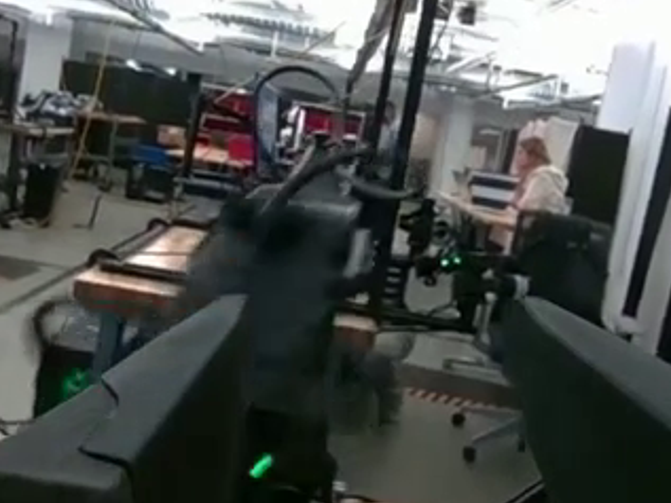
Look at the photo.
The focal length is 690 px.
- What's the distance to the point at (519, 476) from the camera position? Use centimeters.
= 305.0
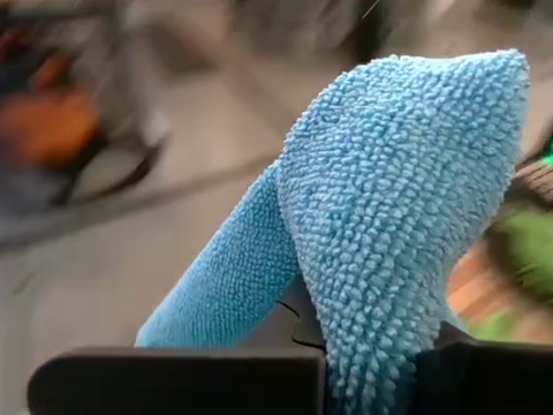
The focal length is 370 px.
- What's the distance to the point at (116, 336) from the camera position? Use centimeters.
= 144.3
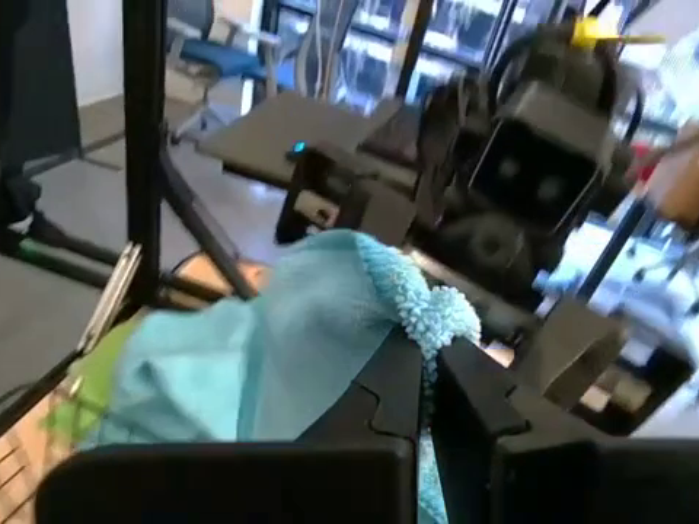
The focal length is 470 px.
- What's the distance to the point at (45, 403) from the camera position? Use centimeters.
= 57.5
